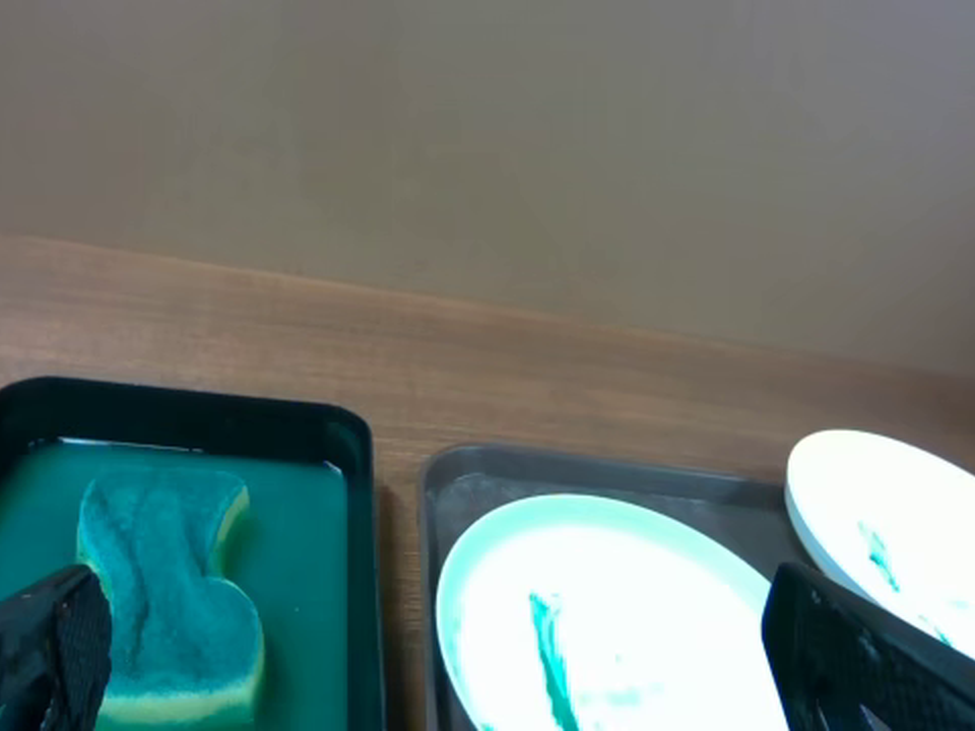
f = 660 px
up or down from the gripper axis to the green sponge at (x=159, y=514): Down.
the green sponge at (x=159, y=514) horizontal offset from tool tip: Left 12 centimeters.
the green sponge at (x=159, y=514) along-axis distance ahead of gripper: 15 centimeters.
